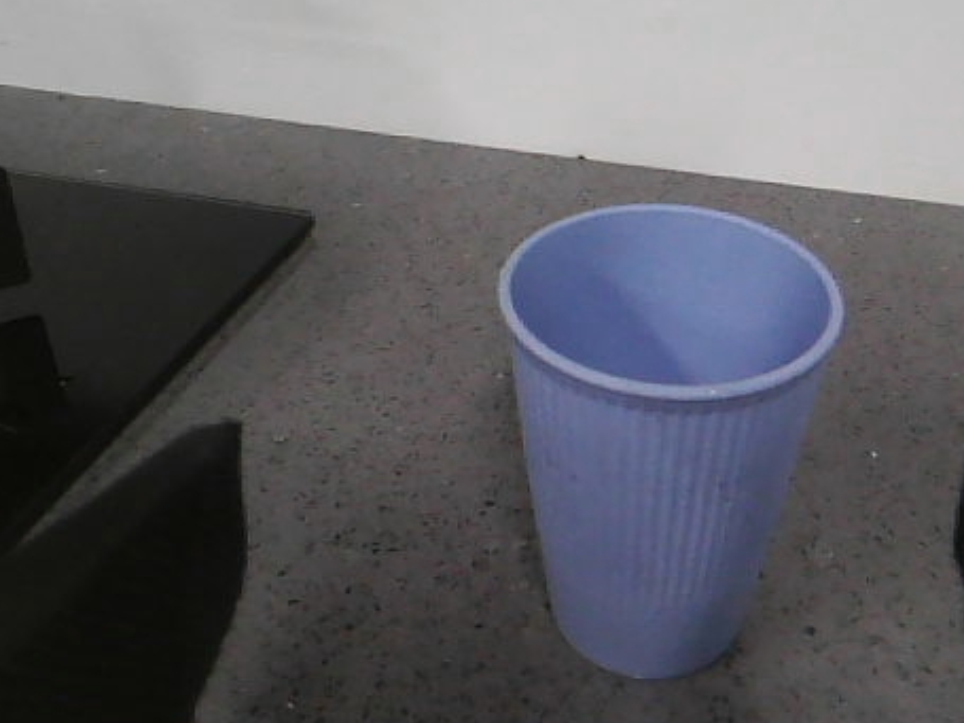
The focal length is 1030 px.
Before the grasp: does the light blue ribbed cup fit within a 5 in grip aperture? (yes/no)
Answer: Yes
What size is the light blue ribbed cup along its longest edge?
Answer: About 4.7 in
